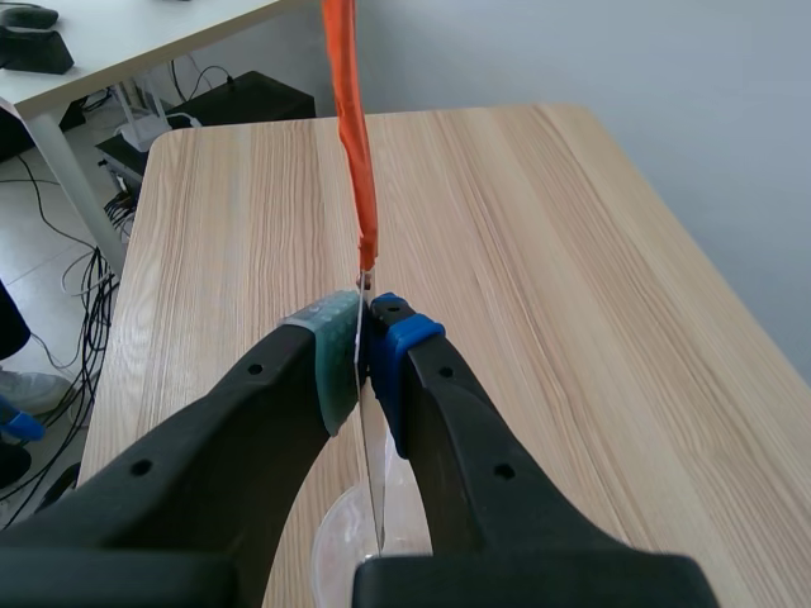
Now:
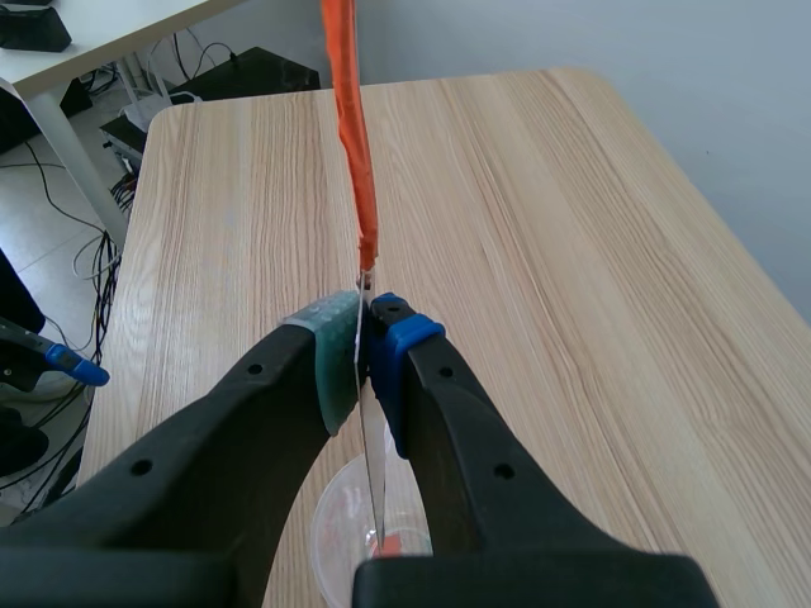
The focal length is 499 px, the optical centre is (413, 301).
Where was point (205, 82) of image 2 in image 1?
[202, 105]
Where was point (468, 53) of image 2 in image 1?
[461, 84]
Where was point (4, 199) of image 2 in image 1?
out of view
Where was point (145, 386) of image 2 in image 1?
[142, 409]
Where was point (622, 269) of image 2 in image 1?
[610, 299]
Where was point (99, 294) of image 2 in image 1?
[87, 311]
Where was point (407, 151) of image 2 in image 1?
[403, 180]
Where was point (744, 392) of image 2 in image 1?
[726, 421]
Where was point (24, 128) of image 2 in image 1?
[17, 143]
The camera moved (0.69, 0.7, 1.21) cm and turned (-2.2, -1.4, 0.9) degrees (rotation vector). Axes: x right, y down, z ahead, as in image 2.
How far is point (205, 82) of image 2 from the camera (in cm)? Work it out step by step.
Same point in image 1: (202, 105)
Lens distortion: small
Without the rotation = (202, 105) rotated by (2.2, 1.4, -0.9) degrees = (210, 88)
Disparity in y = 88 − 82 = 6 px, too small to triangulate
Depth by eye ≈ 112.8 cm
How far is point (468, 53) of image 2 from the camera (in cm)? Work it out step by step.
Same point in image 1: (461, 84)
Lens distortion: small
Without the rotation = (461, 84) rotated by (2.2, 1.4, -0.9) degrees = (471, 59)
Disparity in y = 59 − 53 = 6 px, too small to triangulate
Depth by eye ≈ 107.3 cm
